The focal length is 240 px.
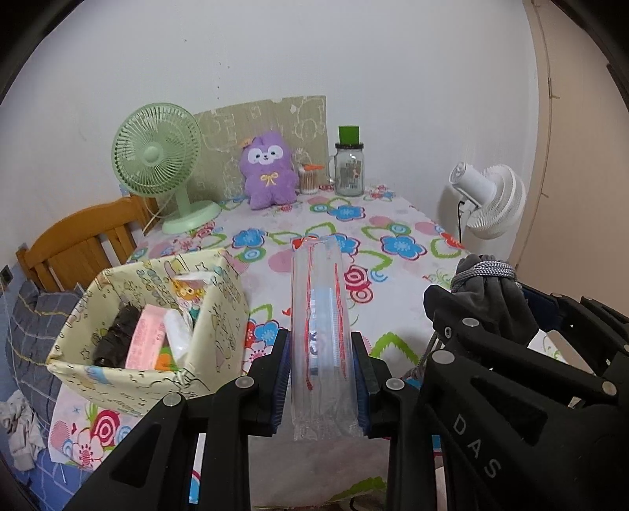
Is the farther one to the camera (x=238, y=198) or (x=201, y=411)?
(x=238, y=198)

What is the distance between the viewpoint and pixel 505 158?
74.4cm

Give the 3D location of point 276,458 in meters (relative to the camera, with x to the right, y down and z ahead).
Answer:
(-0.034, 0.153, 0.157)

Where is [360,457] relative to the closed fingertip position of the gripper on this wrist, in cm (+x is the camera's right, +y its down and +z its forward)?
(3.6, 11.5, 2.3)

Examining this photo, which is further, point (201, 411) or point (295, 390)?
point (295, 390)

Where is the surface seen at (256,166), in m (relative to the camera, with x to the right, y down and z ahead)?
(-0.150, -0.269, 0.547)

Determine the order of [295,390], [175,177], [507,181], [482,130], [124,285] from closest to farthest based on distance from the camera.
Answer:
[295,390] < [124,285] < [175,177] < [507,181] < [482,130]

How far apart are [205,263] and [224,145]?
1.697 ft

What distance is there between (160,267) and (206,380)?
161 millimetres

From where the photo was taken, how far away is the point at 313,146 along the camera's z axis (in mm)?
642

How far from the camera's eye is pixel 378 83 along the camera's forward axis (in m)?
0.545

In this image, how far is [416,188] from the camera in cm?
78.1

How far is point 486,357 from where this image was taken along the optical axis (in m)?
0.062

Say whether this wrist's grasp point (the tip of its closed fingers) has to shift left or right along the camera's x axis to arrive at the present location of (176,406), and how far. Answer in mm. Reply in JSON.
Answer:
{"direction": "left", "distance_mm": 44}

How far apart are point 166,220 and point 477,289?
0.678m

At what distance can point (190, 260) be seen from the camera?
0.236m

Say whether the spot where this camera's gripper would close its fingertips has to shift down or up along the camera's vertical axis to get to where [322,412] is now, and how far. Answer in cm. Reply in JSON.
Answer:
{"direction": "down", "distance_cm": 2.1}

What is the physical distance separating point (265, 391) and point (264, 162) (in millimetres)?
580

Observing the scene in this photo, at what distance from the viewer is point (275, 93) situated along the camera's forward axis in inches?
20.73

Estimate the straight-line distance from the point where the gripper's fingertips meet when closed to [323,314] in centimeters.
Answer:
2.8

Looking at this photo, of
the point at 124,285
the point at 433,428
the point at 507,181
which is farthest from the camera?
the point at 507,181

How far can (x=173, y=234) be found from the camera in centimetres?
51.9

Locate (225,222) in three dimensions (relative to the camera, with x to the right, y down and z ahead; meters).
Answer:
(-0.214, -0.122, 0.532)

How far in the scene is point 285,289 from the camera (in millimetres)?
330

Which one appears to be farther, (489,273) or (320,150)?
(320,150)

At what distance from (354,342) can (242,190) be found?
0.686m

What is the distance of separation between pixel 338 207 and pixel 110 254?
82.5 cm
